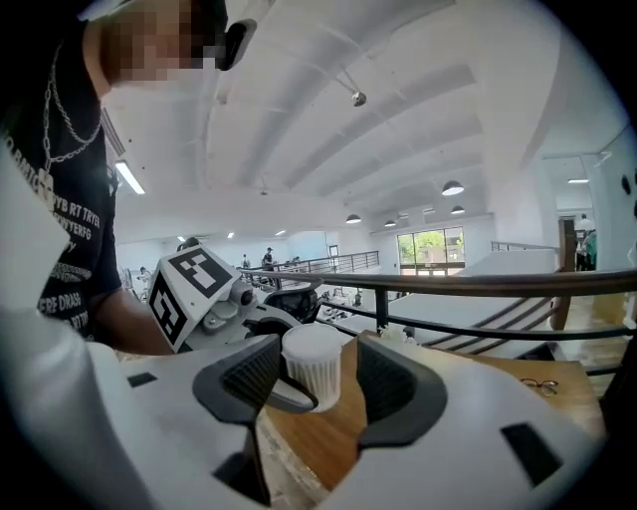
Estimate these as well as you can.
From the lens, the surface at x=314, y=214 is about 5.350 m away.
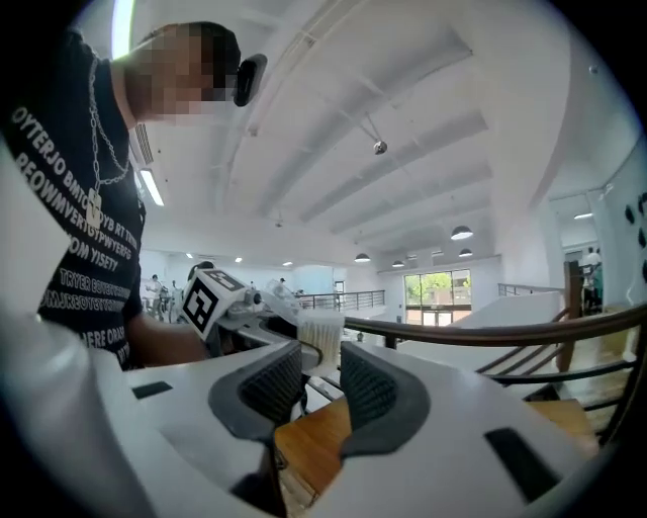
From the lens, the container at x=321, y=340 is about 0.151 m away.
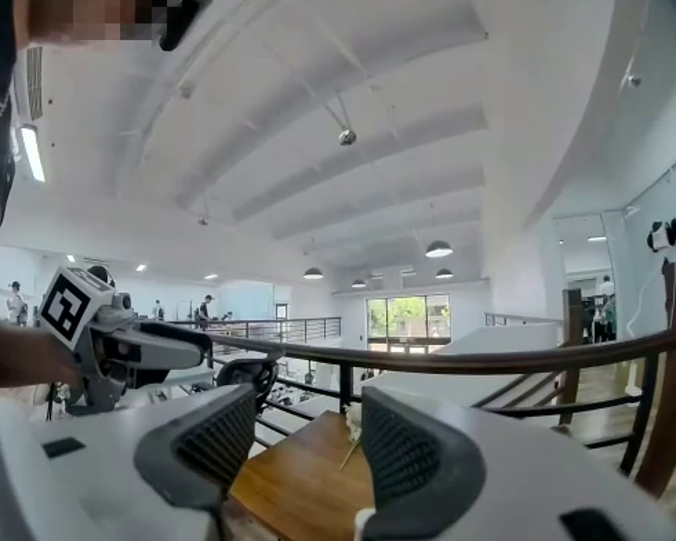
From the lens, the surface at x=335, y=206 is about 4.788 m away.
